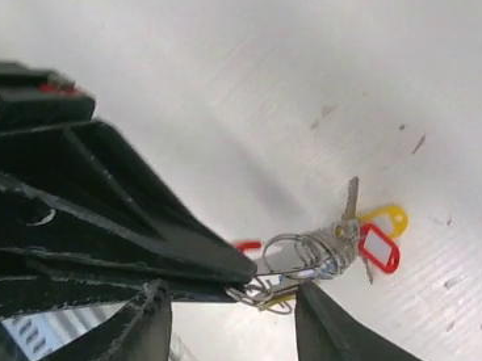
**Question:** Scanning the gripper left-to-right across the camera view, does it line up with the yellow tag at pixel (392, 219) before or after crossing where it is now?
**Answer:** after

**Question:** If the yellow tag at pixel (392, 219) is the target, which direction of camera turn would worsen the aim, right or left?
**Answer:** left

